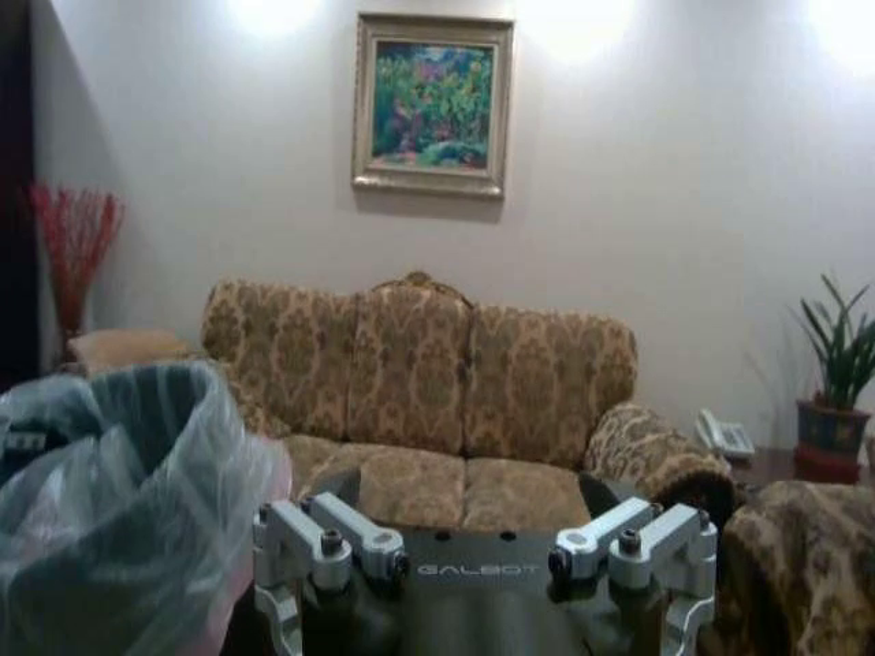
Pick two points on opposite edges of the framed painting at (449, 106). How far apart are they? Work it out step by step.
True size ~ 80.2 cm
Opposite edges: (355, 101), (509, 110)
Size in the image = sqrt((509 - 355)**2 + (110 - 101)**2) = 154 px
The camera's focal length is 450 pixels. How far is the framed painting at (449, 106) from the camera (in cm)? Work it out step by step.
Distance = focal length * true size / size in the image = 450 * 80.2 / 154 = 234.4 cm
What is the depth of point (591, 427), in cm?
196.3
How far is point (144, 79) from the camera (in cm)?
244.1
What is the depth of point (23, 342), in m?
2.499
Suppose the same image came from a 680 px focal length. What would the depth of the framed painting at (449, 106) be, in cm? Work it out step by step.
Distance = focal length * true size / size in the image = 680 * 80.2 / 154 = 354.1 cm
